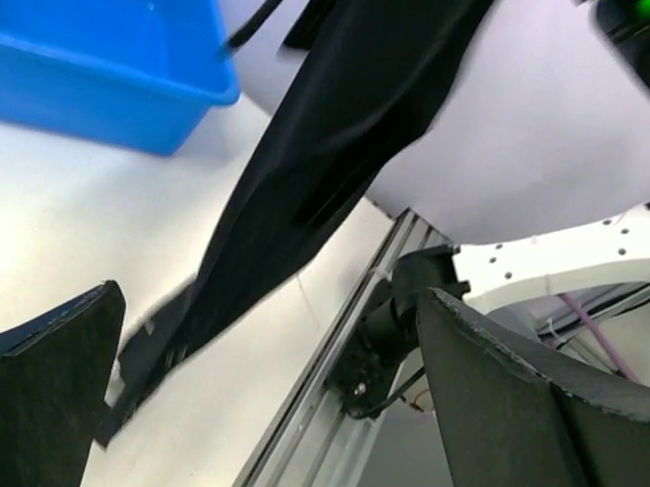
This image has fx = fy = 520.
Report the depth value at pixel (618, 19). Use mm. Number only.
325
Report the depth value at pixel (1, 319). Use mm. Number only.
414
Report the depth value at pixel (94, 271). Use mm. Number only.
487
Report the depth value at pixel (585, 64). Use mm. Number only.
655
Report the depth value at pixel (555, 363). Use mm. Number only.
92
